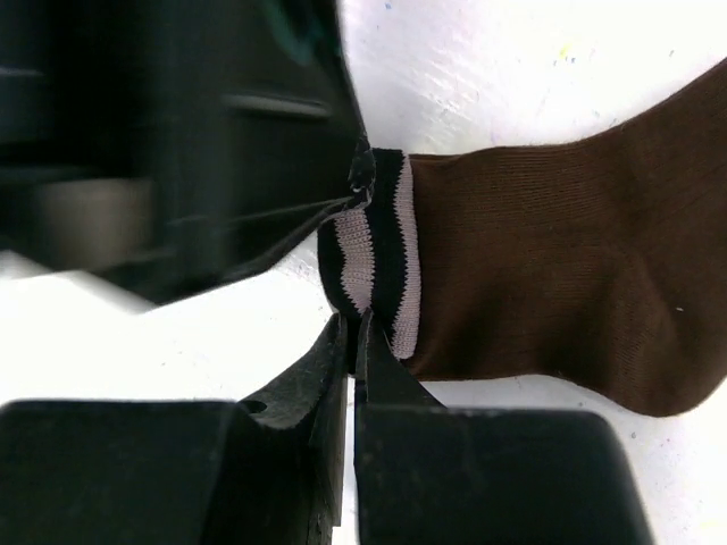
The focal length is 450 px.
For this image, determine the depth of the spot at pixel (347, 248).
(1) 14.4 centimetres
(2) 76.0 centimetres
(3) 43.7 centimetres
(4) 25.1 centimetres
(1) 14.4 centimetres

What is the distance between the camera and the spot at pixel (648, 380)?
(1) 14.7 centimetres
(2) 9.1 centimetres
(1) 14.7 centimetres

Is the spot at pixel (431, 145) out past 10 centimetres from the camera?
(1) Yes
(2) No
(1) Yes

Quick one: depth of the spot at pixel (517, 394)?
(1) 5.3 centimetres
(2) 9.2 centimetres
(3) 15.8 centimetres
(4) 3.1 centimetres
(3) 15.8 centimetres

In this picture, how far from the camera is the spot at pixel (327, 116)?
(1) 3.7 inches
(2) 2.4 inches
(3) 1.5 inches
(1) 3.7 inches

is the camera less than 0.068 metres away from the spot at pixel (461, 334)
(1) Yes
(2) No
(2) No

